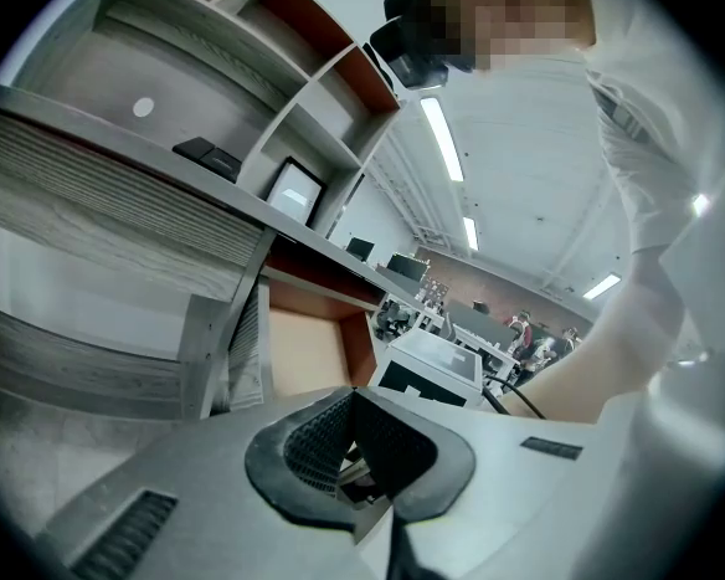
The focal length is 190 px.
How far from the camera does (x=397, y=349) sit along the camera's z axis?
12.2 centimetres

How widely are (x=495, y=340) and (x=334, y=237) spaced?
3.32 metres

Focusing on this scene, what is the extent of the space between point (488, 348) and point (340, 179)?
6.702ft

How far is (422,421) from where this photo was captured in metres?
0.07

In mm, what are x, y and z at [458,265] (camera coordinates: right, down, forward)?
(2730, -705, 4978)

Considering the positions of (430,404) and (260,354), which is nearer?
(430,404)

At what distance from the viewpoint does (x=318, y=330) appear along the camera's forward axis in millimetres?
274

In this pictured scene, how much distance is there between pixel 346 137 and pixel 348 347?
0.66m

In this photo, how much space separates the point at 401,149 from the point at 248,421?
3.38 metres

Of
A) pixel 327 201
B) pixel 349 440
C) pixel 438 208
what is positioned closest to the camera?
pixel 349 440

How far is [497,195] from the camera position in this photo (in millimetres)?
2459

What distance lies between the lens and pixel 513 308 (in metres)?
4.01

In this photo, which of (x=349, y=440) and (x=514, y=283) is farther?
(x=514, y=283)

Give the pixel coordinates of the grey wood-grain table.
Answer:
(94,203)

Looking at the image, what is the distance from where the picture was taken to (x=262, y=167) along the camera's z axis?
415mm

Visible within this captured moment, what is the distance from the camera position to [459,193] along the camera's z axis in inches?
116.51

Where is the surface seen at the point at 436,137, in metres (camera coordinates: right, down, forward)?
(0.826, -1.676, 1.651)

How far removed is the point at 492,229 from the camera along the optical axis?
336.0 cm
